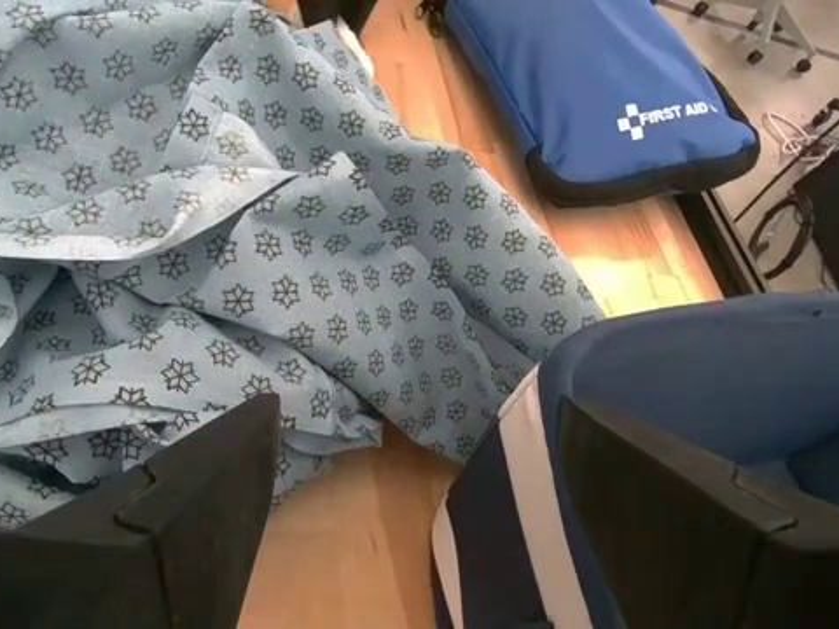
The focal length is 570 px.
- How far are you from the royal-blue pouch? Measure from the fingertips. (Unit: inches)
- About 12.7 inches from the royal-blue pouch.
